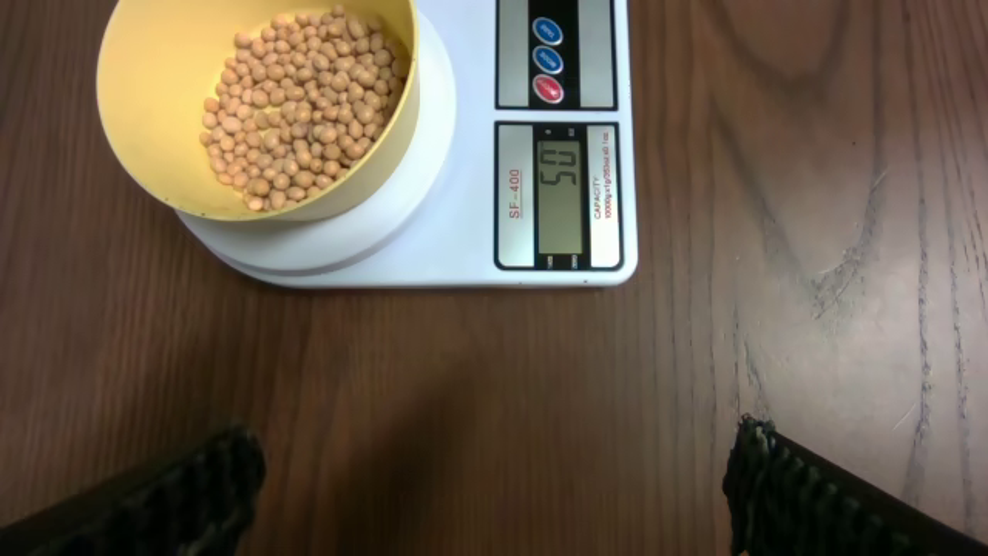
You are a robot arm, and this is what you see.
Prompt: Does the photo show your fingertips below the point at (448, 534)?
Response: Nope.

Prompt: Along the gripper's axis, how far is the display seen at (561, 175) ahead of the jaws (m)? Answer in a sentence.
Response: Only counting the approach direction, the display seen at (561, 175) is forward of the fingertip plane by 0.146m.

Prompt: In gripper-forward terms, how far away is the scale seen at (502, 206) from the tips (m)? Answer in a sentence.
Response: The axial distance from the jaws to the scale seen at (502, 206) is 0.137m.

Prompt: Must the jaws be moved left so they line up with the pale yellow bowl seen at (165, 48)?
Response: yep

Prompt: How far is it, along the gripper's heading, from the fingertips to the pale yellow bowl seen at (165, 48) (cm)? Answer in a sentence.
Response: Ignoring sideways offset, the pale yellow bowl seen at (165, 48) is ahead of the fingertips along the tool axis by 14.4cm.

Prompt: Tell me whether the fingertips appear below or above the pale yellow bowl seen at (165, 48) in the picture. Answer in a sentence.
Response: In the picture, the fingertips are below the pale yellow bowl seen at (165, 48).

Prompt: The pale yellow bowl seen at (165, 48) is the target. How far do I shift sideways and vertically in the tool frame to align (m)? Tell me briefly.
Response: Go 0.130m left and 0.068m up.

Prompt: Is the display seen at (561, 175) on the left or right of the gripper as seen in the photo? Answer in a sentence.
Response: The side of the gripper that the display seen at (561, 175) is on is the right.

